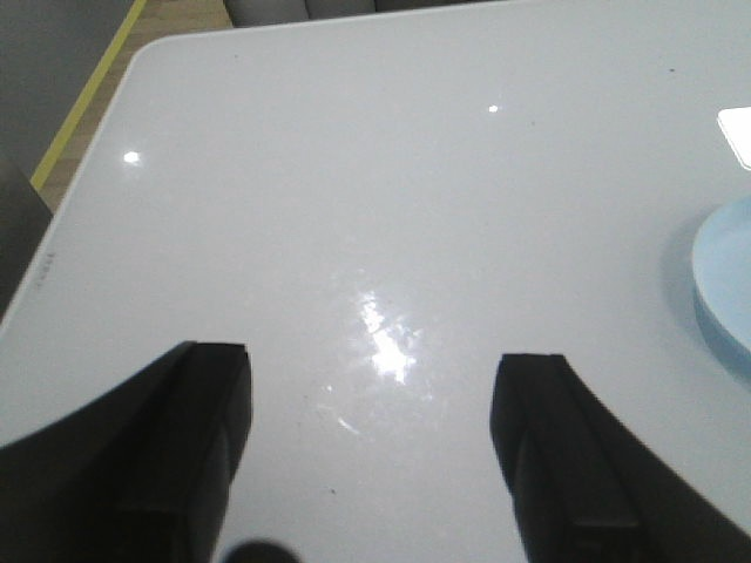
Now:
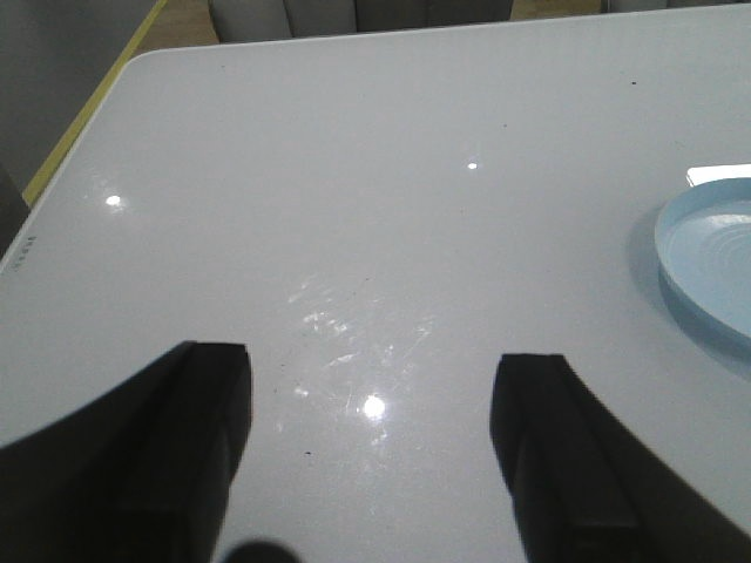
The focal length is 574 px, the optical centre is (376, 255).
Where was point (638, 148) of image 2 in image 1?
[674, 148]
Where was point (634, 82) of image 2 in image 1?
[672, 69]
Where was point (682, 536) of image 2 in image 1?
on the gripper
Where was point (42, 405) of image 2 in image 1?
hidden
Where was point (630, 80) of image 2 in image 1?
[668, 66]
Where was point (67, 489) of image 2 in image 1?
on the gripper
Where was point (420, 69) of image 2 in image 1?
[441, 55]
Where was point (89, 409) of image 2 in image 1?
on the gripper
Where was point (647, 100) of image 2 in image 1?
[683, 90]
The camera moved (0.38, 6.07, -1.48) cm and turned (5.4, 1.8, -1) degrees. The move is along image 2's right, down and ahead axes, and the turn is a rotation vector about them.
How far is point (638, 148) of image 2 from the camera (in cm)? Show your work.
In image 1: (674, 148)
Lens distortion: small
Corrected for the turn = (674, 148) rotated by (-5.4, -1.8, 1) degrees = (649, 209)
Shift in y = 209 - 148 = 61 px
Pixels from centre = 209 - 255 = -46 px
Depth = (focal length * move down - pixels from centre * move ahead) / shift = (574 * 6.07 - (-46) * (-1.48)) / 61 = (3484.18 - 68.08) / 61 = 3416.1 / 61 = 56.0 cm
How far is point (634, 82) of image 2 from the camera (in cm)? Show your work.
In image 1: (672, 69)
Lens distortion: small
Corrected for the turn = (672, 69) rotated by (-5.4, -1.8, 1) degrees = (645, 134)
Shift in y = 134 - 82 = 52 px
Pixels from centre = 134 - 255 = -121 px
Depth = (focal length * move down - pixels from centre * move ahead) / shift = (574 * 6.07 - (-121) * (-1.48)) / 52 = (3484.18 - 179.08) / 52 = 3305.1 / 52 = 63.6 cm
